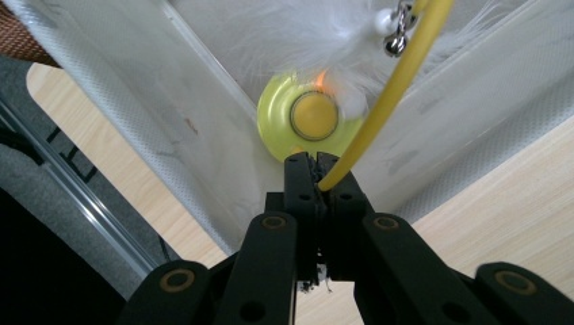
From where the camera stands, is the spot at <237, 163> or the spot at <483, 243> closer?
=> the spot at <237, 163>
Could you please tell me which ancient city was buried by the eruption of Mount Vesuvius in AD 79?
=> The Roman city of Pompeii was buried by that eruption, along with nearby towns such as Herculaneum.
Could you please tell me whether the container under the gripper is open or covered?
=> Open at the top
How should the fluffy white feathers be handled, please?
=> Hold them gently so that they aren't crushed or pulled loose.
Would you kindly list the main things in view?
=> A black gripper, a yellow rod or cord, a round yellow-green object, white feathers, a small metal clasp, a pale container and a wooden surface
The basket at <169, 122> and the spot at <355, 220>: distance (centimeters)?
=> 10.1 cm
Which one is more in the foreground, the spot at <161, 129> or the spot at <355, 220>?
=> the spot at <355, 220>
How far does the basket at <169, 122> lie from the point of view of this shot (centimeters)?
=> 14.0 cm
